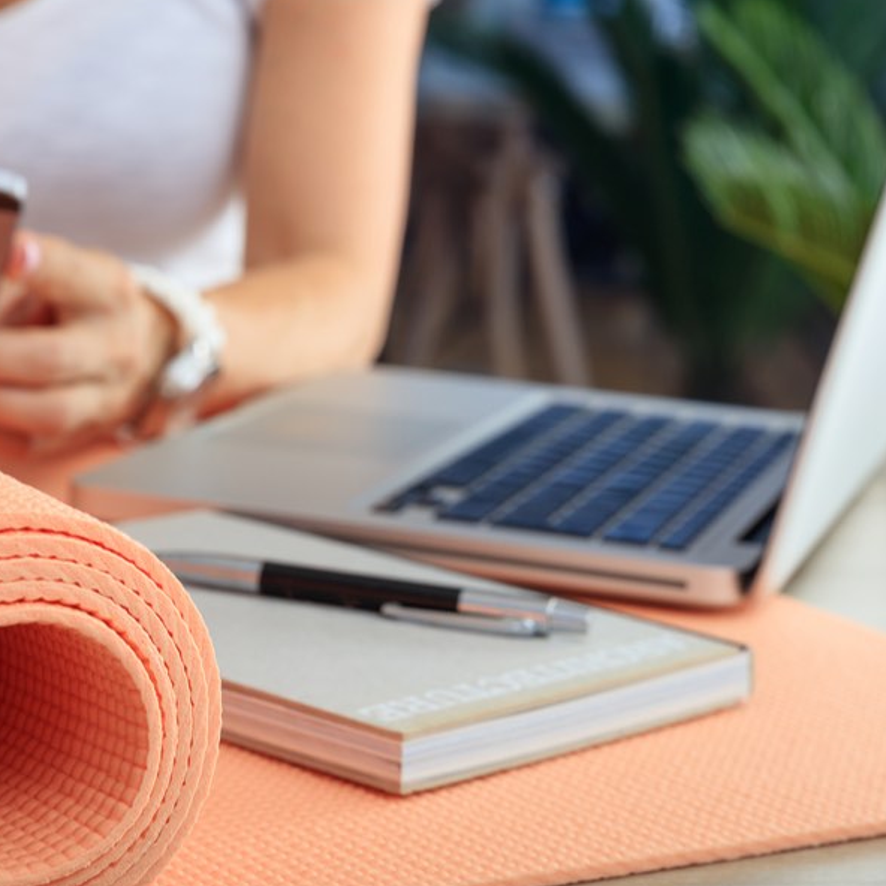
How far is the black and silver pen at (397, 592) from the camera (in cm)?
62.6
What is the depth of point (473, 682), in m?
0.573
